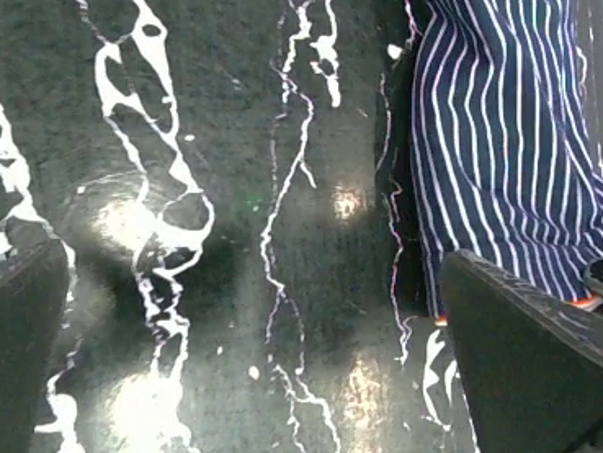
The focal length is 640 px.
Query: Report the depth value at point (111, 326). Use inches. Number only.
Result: 7.9
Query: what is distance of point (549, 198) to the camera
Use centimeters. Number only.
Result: 25.3
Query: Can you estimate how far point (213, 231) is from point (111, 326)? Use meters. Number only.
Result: 0.045
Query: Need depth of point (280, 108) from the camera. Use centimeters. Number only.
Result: 22.7
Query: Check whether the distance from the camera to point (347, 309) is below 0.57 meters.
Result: yes
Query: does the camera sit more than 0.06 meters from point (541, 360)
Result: yes
